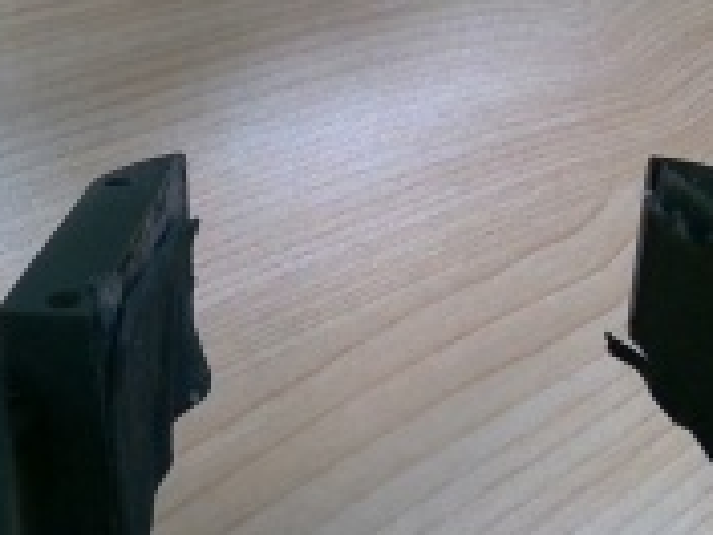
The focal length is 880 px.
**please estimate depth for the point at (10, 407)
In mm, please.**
70 mm

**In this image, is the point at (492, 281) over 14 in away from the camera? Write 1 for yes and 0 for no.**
0

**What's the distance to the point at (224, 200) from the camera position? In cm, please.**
16.6 cm

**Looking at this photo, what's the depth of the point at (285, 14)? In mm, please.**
179 mm

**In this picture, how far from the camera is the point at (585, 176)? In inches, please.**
7.9 in

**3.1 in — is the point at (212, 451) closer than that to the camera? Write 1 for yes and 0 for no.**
0

